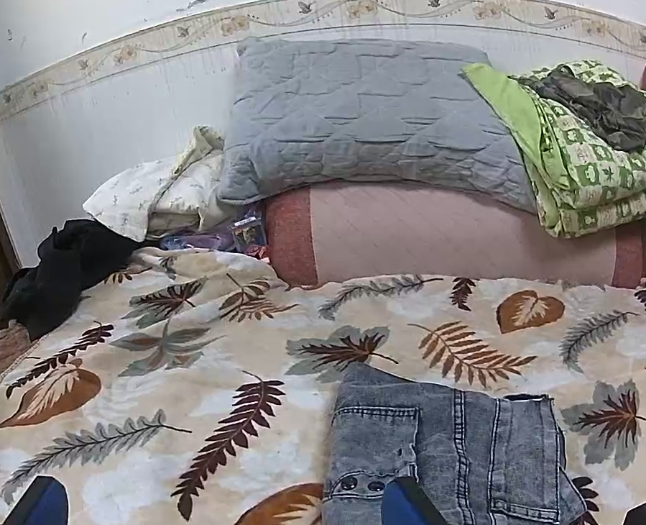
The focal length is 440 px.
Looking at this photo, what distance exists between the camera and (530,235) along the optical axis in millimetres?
774

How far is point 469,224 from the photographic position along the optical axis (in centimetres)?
79.3

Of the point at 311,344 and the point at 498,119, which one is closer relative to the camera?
the point at 311,344

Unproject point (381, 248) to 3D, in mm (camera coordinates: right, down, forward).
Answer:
(109, -28, 823)

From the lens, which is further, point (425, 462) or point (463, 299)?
point (463, 299)

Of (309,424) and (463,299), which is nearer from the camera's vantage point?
(309,424)

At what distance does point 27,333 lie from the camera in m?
0.695

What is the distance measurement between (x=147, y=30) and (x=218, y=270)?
694mm

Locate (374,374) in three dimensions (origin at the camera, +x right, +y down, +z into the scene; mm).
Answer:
(59, 122, 481)

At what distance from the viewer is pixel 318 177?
82.5cm

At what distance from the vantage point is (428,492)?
31.2 centimetres

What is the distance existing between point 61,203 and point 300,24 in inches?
33.90

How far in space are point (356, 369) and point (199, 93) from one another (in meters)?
0.841

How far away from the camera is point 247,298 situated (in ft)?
2.503

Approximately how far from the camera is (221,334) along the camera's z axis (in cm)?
65.4

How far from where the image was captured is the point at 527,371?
0.535m

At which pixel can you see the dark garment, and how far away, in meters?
[73,273], 0.773 meters

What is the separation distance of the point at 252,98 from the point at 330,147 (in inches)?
7.97
